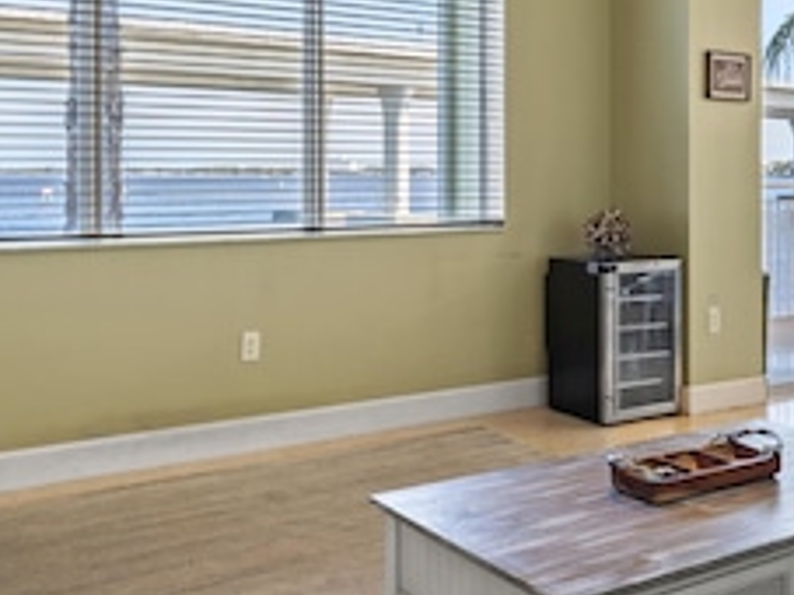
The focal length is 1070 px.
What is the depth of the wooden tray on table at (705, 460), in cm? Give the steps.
Opposite edges: (611, 484), (782, 448)
Real size ~ 35.8 cm
Apparent size = sqrt((782 - 611)**2 + (484 - 448)**2) = 175 px
Depth = focal length * real size / apparent size = 1070 * 35.8 / 175 = 218.9 cm
